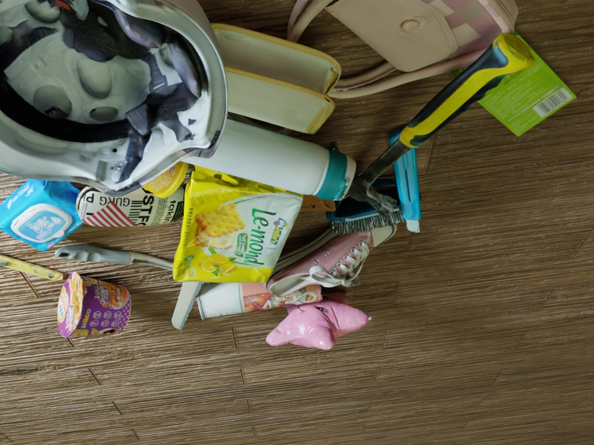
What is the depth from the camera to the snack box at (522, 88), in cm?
72.0
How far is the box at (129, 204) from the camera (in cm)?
79.1
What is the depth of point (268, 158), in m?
0.662
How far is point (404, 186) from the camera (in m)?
0.798
